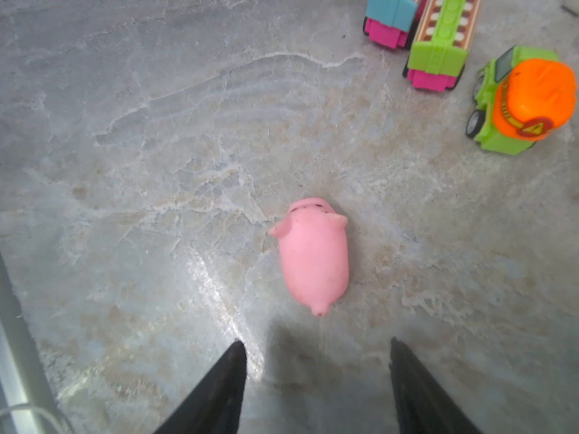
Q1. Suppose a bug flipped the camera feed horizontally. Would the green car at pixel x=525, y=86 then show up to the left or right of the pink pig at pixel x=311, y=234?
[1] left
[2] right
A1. 1

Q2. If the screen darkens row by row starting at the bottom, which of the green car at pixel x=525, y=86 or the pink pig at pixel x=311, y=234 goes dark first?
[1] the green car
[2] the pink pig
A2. 2

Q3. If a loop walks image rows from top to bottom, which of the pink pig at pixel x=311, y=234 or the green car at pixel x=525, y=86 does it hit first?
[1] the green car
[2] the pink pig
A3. 1

